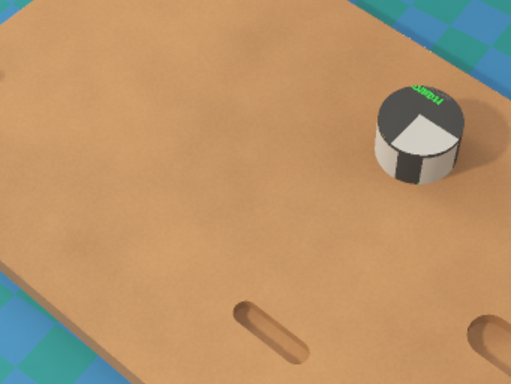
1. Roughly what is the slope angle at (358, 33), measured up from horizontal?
0 degrees
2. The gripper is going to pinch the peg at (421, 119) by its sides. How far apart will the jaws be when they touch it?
21 mm
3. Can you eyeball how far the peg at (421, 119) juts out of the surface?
13 mm
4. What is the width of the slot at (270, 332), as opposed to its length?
6 mm
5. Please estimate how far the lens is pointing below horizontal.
57 degrees
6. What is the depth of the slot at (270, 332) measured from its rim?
4 mm
